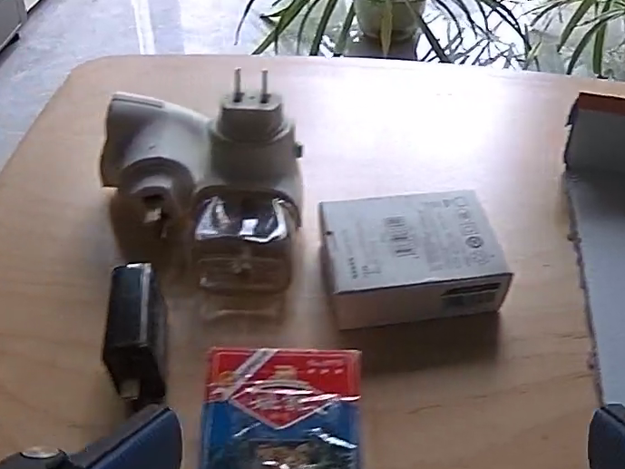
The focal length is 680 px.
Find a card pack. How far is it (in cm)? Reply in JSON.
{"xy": [282, 461], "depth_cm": 22.4}
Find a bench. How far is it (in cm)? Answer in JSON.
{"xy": [463, 112], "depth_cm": 41.7}
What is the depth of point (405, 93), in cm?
42.7
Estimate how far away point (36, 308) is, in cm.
28.6
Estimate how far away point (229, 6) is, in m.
1.372
